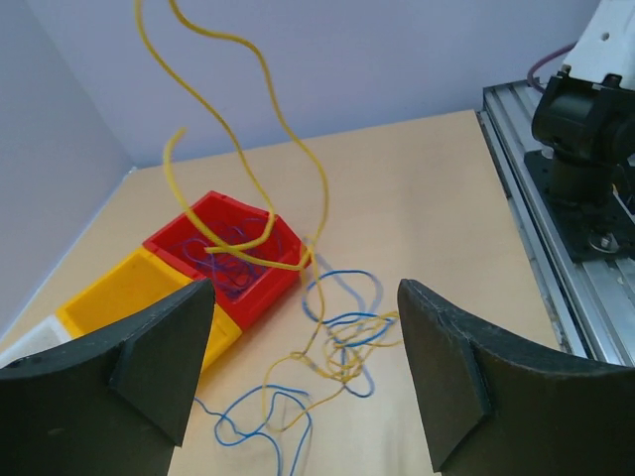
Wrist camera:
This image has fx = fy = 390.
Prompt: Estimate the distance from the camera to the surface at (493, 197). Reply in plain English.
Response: Maybe 500 mm.

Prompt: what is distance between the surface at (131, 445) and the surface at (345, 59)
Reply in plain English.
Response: Just about 684 mm.

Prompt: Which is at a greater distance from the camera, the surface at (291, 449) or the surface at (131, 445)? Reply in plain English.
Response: The surface at (291, 449) is deeper.

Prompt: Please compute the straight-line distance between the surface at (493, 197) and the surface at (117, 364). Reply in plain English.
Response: About 505 mm apart.

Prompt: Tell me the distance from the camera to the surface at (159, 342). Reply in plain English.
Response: The camera is 100 mm from the surface at (159, 342).

